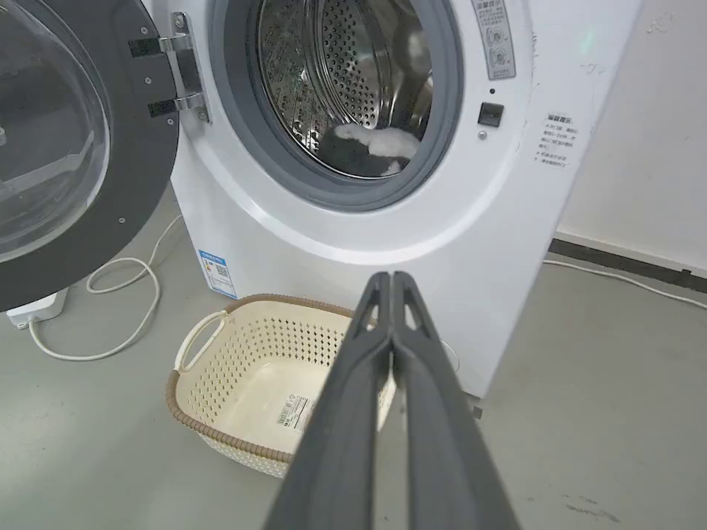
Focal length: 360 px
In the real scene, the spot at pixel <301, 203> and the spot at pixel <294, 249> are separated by 8.2 cm, point to point.
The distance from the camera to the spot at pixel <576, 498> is 50.3 cm.
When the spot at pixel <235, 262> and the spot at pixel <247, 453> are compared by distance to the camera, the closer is the spot at pixel <247, 453>.
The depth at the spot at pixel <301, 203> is 56.0 cm.
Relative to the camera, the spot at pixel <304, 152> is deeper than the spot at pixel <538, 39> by 31.3 cm.
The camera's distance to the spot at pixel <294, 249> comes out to 60.0 cm.
